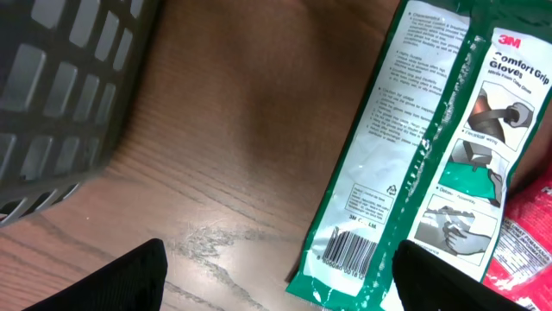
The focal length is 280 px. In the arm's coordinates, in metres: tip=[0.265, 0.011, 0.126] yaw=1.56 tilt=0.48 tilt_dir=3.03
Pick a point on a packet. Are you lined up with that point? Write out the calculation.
Packet: pixel (426, 199)
Going straight down, the gripper lands at: (267, 200)
Gap right in the image ≈ 0.122 m
Gap up in the image ≈ 0.003 m
Image right, in the arm's axes = (cos(yaw), sin(yaw)) = (cos(1.56), sin(1.56)) = (0.011, 1.000)
Image up, in the arm's axes = (-sin(yaw), cos(yaw)) = (-1.000, 0.011)
Move = gap right × image right + gap up × image up = 0.122 × (0.011, 1.000) + 0.003 × (-1.000, 0.011) = (-0.002, 0.122) m
New position = tip + move = (0.265, 0.011) + (-0.002, 0.122) = (0.263, 0.133) m
Distance to move = √((-0.002)² + 0.122²) = 0.122 m
Lined up (within 0.02 m)? 0.122 ≥ 0.02, so no
